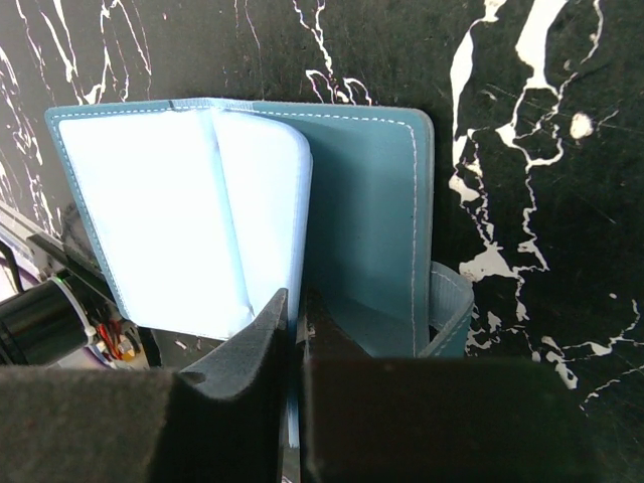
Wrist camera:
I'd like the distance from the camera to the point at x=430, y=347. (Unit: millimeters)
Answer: 100
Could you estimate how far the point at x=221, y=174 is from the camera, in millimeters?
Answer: 148
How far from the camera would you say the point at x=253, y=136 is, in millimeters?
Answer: 131
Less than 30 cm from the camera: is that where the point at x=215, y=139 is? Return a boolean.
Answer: True
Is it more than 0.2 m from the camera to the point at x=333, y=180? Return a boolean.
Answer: False
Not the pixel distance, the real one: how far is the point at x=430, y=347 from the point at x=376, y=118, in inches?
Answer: 2.3
